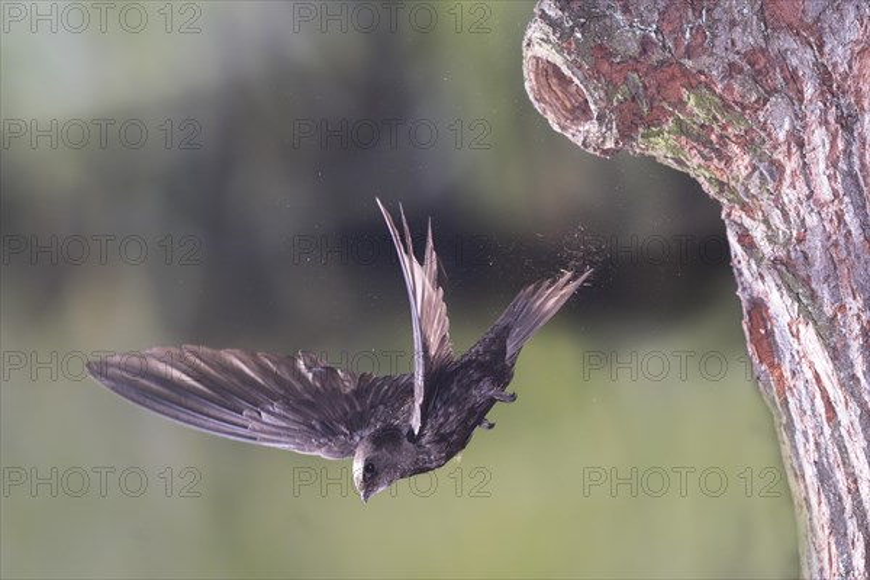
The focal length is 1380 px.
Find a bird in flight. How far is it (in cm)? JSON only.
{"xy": [344, 396], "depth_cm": 73.7}
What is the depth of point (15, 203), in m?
0.90
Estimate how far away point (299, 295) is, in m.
0.90
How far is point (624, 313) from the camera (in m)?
0.88
